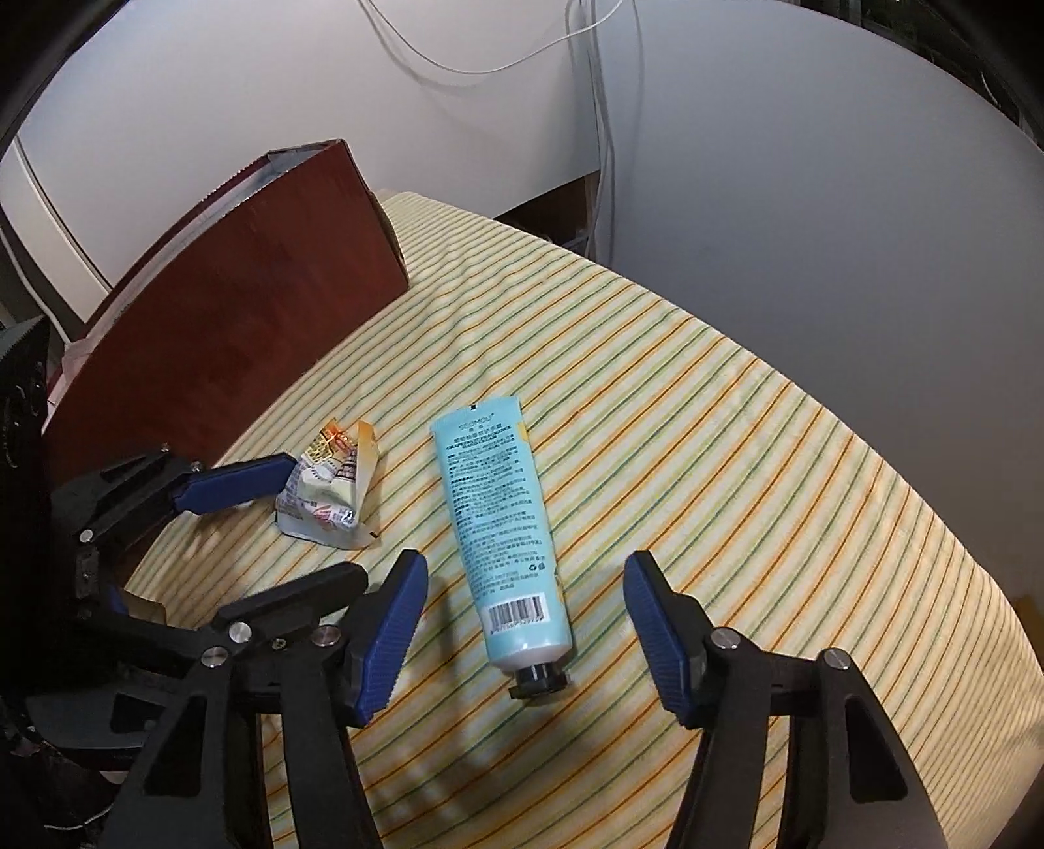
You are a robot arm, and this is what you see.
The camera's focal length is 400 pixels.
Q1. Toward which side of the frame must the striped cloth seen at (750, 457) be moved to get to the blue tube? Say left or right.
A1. Left.

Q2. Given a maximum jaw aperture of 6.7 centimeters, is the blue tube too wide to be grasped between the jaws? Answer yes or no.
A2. No.

